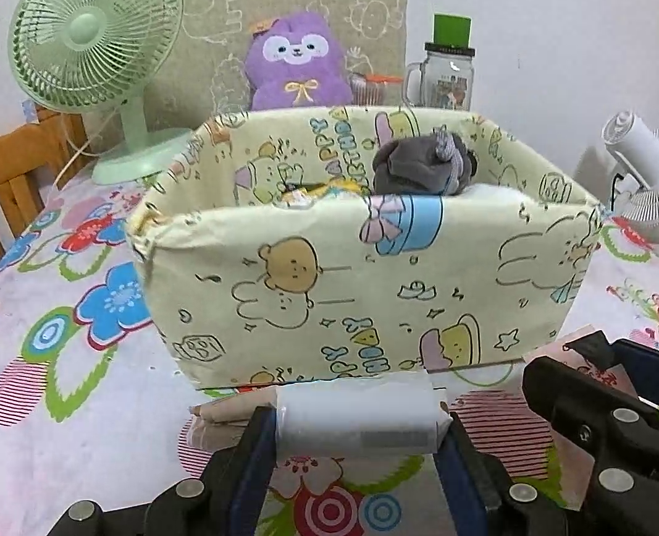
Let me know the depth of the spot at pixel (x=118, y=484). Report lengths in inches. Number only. 5
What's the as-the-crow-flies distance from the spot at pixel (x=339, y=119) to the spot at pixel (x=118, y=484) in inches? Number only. 10
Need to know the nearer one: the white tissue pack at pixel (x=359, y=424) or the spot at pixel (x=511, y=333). white tissue pack at pixel (x=359, y=424)
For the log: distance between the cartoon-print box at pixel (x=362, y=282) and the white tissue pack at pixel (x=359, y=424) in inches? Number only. 2
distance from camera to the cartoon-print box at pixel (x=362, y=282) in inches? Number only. 5
